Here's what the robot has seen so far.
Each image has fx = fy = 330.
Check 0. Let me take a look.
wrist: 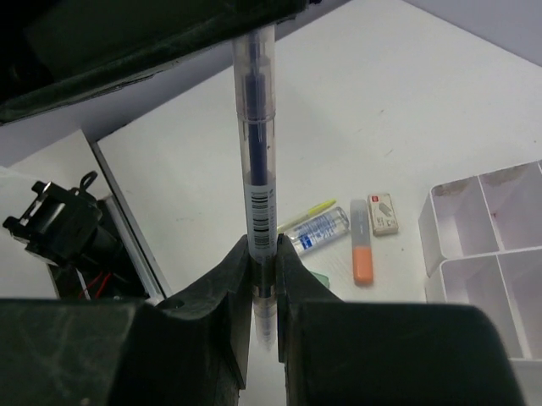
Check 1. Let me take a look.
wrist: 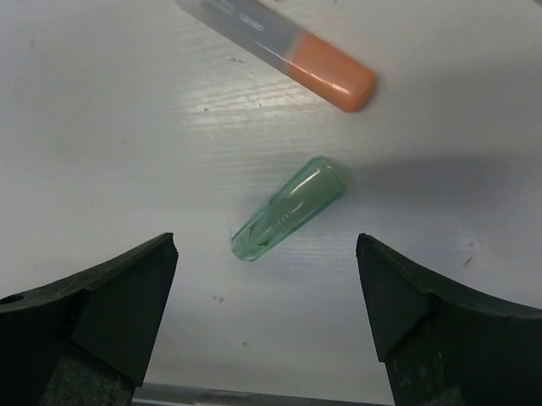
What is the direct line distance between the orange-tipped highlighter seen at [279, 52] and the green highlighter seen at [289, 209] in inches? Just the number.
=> 3.4
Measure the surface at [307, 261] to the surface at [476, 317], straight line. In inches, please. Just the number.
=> 6.1
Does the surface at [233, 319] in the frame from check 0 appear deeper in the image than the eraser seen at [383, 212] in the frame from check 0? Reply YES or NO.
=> NO
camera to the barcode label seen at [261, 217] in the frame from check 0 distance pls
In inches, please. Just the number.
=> 4.3
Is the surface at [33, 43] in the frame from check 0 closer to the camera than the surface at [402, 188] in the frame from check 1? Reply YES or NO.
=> YES
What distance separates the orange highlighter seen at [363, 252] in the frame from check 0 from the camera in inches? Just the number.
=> 16.5
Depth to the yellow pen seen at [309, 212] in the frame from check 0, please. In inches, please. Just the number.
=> 18.6
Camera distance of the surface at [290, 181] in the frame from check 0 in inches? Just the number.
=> 20.1
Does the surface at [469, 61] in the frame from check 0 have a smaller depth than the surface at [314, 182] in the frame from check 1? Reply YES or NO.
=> NO
